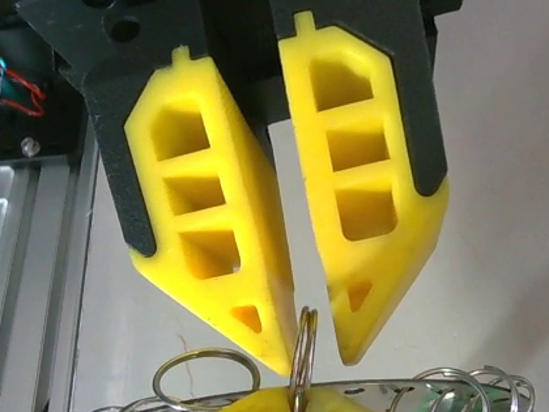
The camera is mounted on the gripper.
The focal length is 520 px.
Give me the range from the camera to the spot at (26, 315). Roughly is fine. ~33 cm.
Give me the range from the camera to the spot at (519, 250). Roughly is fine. ~33 cm.
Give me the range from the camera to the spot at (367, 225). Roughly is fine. ~10 cm.
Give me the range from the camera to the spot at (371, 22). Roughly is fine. ~10 cm.
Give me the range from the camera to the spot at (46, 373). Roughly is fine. ~31 cm.
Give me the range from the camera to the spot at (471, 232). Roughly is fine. ~34 cm.
